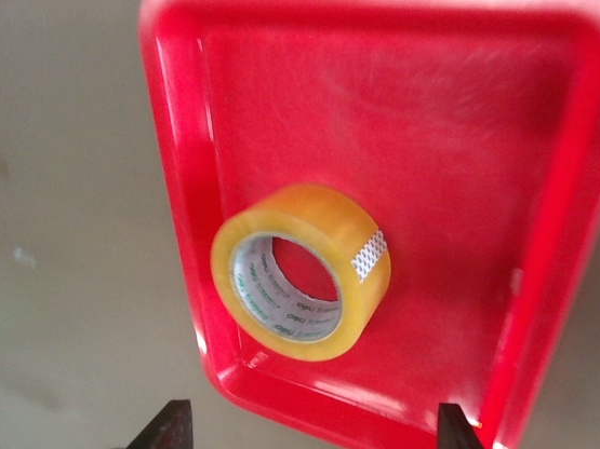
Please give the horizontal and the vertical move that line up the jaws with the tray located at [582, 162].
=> right by 12.3 centimeters, up by 10.2 centimeters
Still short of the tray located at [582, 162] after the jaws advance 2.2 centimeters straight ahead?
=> yes
